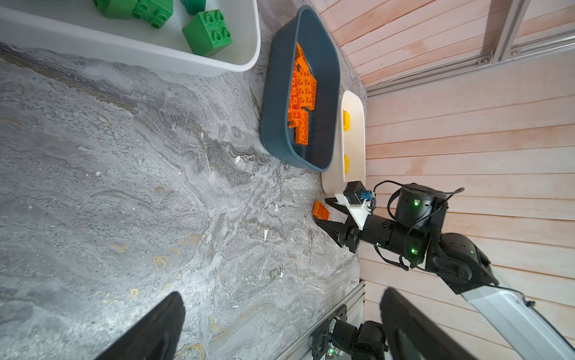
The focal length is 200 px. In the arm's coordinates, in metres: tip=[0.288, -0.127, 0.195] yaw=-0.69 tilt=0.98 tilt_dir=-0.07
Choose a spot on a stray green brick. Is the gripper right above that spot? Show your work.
Stray green brick: at (154, 11)
Spot straight below the gripper: (142, 244)
Offset right in the picture ≈ -0.004 m
Offset up in the picture ≈ 0.212 m
Picture right, in the arm's axes = (cos(yaw), sin(yaw)) = (cos(-0.69), sin(-0.69)) = (0.771, -0.637)
Picture up, in the arm's axes = (-sin(yaw), cos(yaw)) = (0.637, 0.771)
Move = offset right × picture right + offset up × picture up = -0.004 × (0.771, -0.637) + 0.212 × (0.637, 0.771) = (0.132, 0.166) m
New position = tip + move = (0.288, -0.127) + (0.132, 0.166) = (0.420, 0.039) m
Length of the move = √(0.132² + 0.166²) = 0.212 m
Lined up (within 0.02 m)? 0.212 ≥ 0.02, so no
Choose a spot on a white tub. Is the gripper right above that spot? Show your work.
White tub: at (66, 26)
Spot straight below the gripper: (142, 244)
Offset right in the picture ≈ -0.063 m
Offset up in the picture ≈ 0.141 m
Picture right, in the arm's axes = (cos(yaw), sin(yaw)) = (cos(-0.69), sin(-0.69)) = (0.771, -0.637)
Picture up, in the arm's axes = (-sin(yaw), cos(yaw)) = (0.637, 0.771)
Move = offset right × picture right + offset up × picture up = -0.063 × (0.771, -0.637) + 0.141 × (0.637, 0.771) = (0.041, 0.149) m
New position = tip + move = (0.288, -0.127) + (0.041, 0.149) = (0.329, 0.022) m
Length of the move = √(0.041² + 0.149²) = 0.155 m
Lined up (within 0.02 m)? 0.155 ≥ 0.02, so no
